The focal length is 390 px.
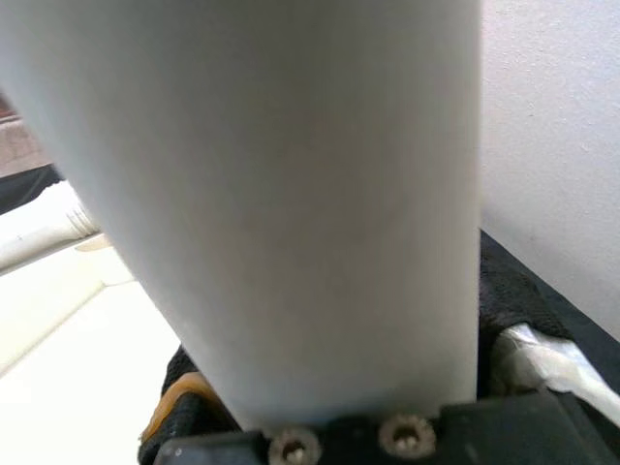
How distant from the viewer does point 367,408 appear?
0.066m

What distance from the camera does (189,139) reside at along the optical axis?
0.040 metres

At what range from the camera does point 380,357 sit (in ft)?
0.199

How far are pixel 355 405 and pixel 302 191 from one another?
0.135ft

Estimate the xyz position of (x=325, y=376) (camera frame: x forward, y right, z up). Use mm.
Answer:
(61, 3, -23)

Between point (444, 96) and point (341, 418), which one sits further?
point (341, 418)

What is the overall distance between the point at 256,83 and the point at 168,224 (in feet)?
0.067

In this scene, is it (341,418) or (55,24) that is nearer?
(55,24)

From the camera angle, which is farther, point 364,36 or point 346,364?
point 346,364

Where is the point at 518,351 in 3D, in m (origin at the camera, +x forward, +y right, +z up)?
(0.064, 0.034, -0.020)

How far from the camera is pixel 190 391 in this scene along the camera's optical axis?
0.220ft

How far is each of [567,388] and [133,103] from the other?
0.074 metres

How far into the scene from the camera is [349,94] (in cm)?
4.0

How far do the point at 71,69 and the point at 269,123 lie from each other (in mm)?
21

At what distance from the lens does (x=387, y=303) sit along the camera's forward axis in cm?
5.5

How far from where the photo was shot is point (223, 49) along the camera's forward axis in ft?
0.119

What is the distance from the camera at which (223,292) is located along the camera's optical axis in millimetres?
52

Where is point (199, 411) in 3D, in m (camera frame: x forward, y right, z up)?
(0.066, -0.019, -0.031)

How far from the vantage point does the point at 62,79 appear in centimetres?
4.0

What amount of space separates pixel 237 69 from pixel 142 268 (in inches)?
1.28
